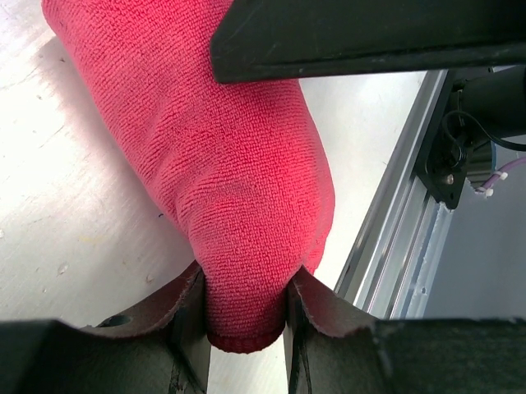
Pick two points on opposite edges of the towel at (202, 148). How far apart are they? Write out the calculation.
True size ≈ 6.5 cm
Edge pixels: (141, 180), (302, 97)
Apparent size = √((302 − 141)² + (180 − 97)²) = 181 px
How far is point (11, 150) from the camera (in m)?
0.119
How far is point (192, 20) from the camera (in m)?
0.095
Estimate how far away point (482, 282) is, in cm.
35.9
